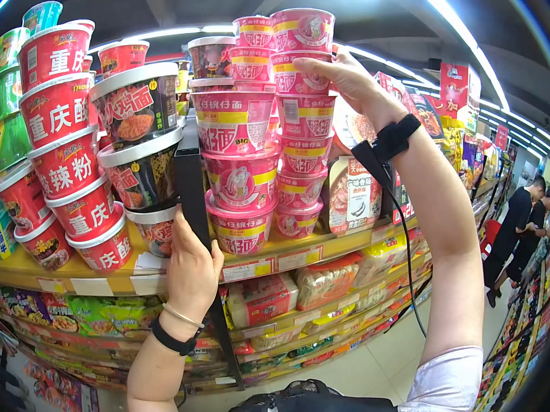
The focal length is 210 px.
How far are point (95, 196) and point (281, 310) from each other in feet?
1.616

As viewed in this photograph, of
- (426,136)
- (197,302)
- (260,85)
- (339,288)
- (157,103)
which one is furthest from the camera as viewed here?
(339,288)

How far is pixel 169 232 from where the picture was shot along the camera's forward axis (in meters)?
0.288

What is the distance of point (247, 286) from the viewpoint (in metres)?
0.499

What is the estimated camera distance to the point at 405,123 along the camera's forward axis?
19.9 centimetres

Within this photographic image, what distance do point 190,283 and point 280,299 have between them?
0.301m

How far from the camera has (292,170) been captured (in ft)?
1.125

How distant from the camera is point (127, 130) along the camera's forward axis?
206mm

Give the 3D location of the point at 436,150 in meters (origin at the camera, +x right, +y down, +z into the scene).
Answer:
(0.190, -0.061, 0.186)

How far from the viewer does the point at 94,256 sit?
235 millimetres

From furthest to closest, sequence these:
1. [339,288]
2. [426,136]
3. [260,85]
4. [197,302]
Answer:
[339,288] > [260,85] > [197,302] > [426,136]

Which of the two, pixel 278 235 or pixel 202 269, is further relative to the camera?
pixel 278 235

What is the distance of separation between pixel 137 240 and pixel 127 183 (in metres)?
0.155

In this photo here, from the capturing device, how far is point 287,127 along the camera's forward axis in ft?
0.984

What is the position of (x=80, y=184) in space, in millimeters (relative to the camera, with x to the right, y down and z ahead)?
(-262, -26, 193)

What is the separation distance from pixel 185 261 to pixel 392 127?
1.003 feet

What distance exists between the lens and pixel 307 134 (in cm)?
29.2

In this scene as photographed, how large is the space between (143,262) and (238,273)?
16.9 cm

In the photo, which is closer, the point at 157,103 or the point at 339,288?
the point at 157,103

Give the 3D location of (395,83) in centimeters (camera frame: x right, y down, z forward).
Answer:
(29.6, -28.6, 38.2)

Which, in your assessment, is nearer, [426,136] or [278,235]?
[426,136]

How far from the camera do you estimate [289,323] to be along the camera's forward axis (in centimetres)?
53.3

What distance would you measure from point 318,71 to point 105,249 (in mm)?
401
